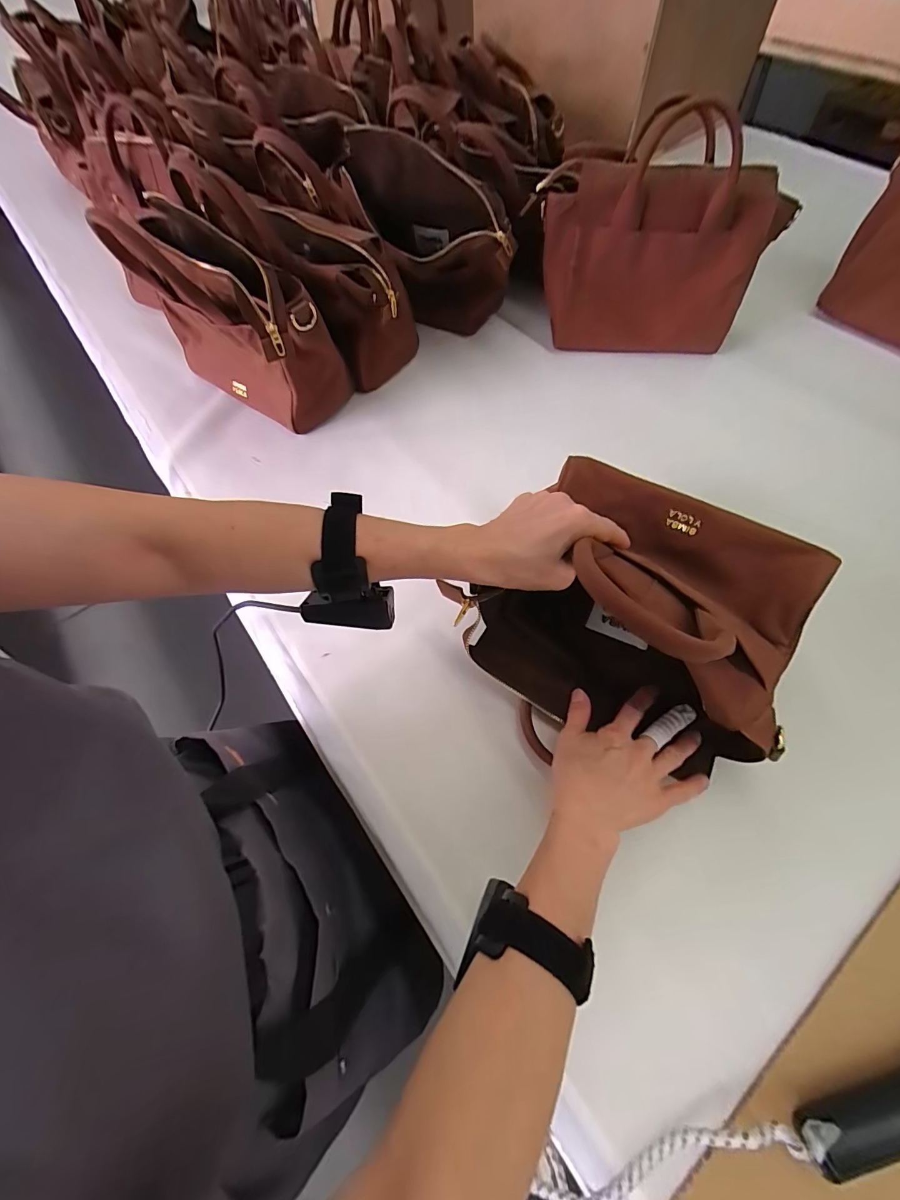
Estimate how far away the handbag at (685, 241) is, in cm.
59.4
